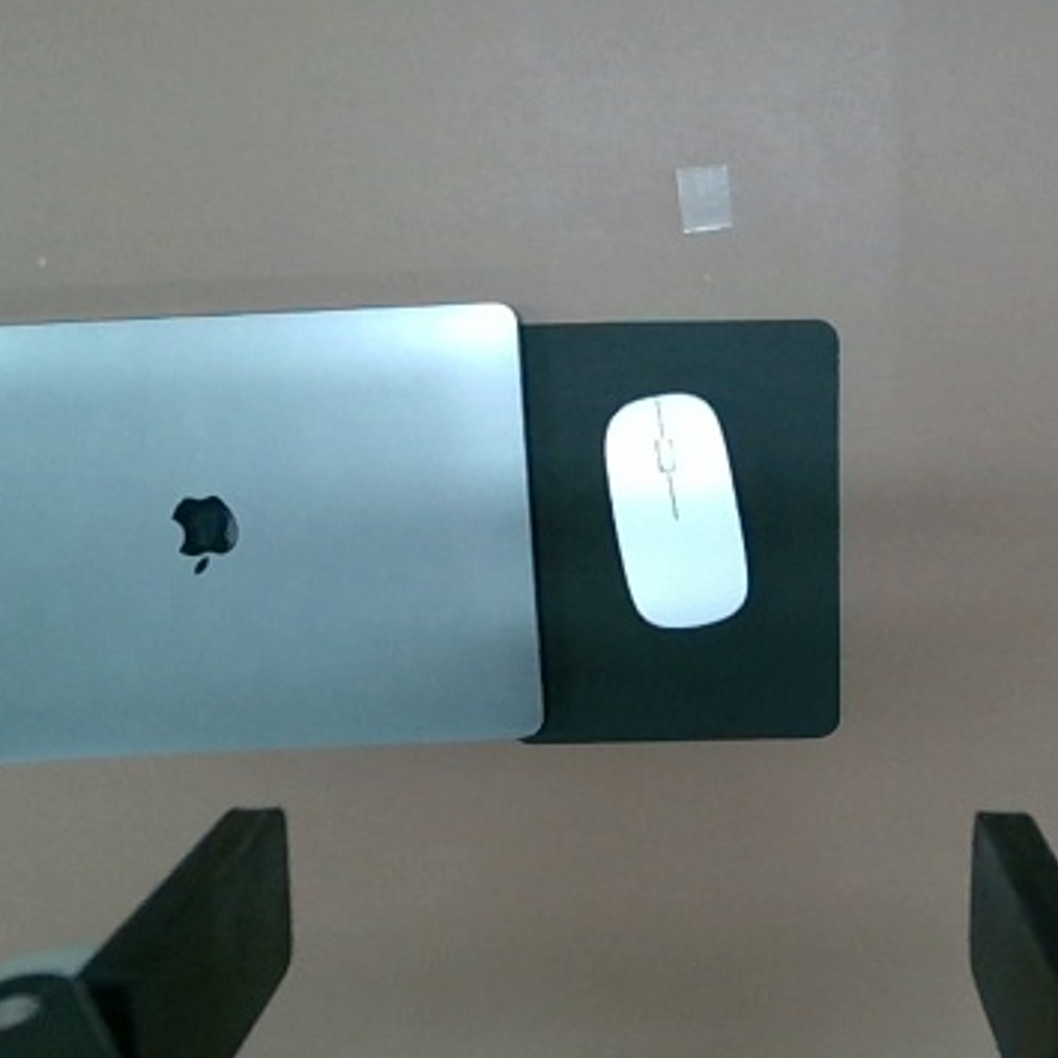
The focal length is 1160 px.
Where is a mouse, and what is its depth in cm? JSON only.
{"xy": [667, 455], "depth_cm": 54.2}
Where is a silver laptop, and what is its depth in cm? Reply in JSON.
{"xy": [234, 530], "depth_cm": 54.6}
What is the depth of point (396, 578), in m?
0.550
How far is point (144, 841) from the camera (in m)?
0.575
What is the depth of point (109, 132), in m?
0.538
